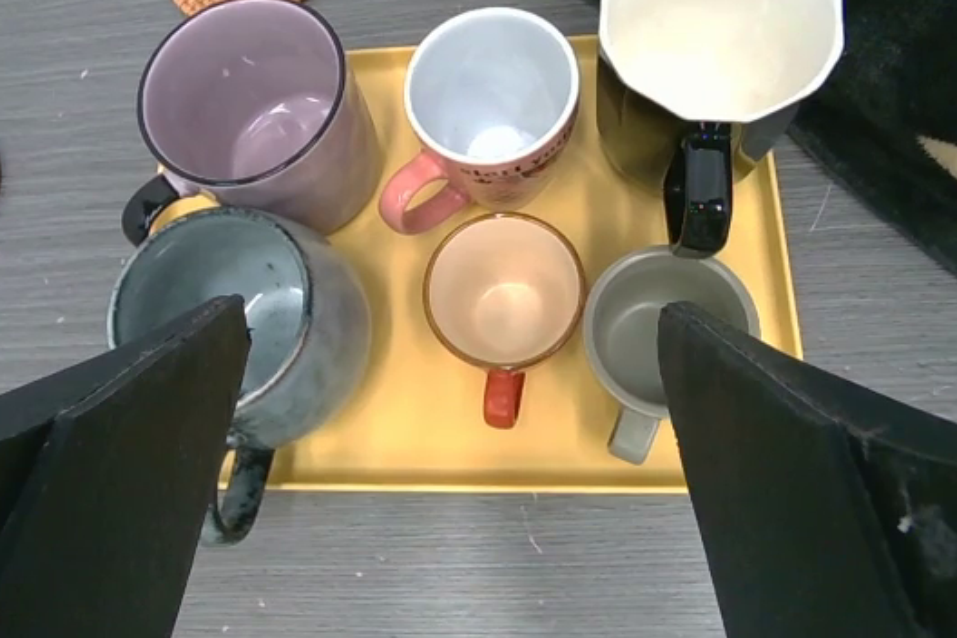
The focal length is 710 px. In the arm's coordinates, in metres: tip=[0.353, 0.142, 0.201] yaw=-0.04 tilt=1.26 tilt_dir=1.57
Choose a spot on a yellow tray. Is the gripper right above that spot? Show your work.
Yellow tray: pixel (406, 450)
Spot straight below the gripper: (500, 405)
Error right in the image ≈ -0.047 m
Error up in the image ≈ -0.012 m
Image right, in the arm's axes = (cos(yaw), sin(yaw)) = (cos(-0.04), sin(-0.04)) = (0.999, -0.040)
Image up, in the arm's axes = (-sin(yaw), cos(yaw)) = (0.040, 0.999)
Move = error right × image right + error up × image up = -0.047 × (0.999, -0.040) + (-0.012) × (0.040, 0.999) = (-0.047, -0.010) m
New position = tip + move = (0.353, 0.142) + (-0.047, -0.010) = (0.306, 0.132) m
Length of the move = √((-0.047)² + (-0.010)²) = 0.048 m
Lined up (within 0.02 m)? 0.048 ≥ 0.02, so no
